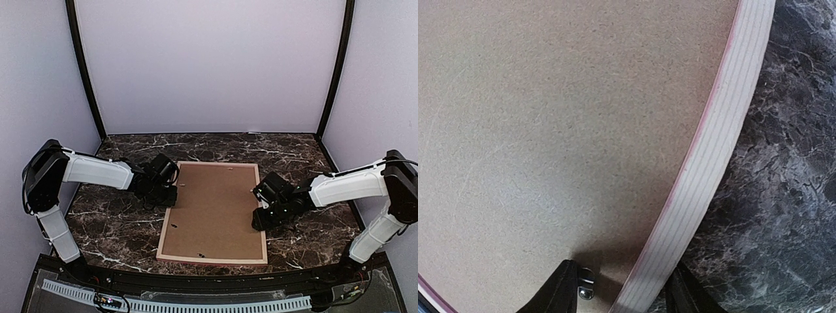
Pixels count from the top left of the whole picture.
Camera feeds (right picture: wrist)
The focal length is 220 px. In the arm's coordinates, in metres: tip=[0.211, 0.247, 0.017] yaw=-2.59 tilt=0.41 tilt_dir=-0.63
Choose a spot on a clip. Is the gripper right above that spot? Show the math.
Clip: pixel (586, 291)
Going straight down, the gripper lands at: (621, 269)
Error right in the image ≈ -0.016 m
Error up in the image ≈ -0.013 m
Image right, in the arm's axes = (cos(yaw), sin(yaw)) = (cos(-2.59), sin(-2.59)) = (-0.852, -0.524)
Image up, in the arm's axes = (-sin(yaw), cos(yaw)) = (0.524, -0.852)
Move = error right · image right + error up · image up = -0.016 · (-0.852, -0.524) + (-0.013) · (0.524, -0.852) = (0.007, 0.019) m
New position = tip + move = (0.211, 0.247) + (0.007, 0.019) = (0.218, 0.266) m
Length of the move = √(0.007² + 0.019²) = 0.02025 m
Lined up (within 0.02 m)? 0.02025 ≥ 0.02, so no
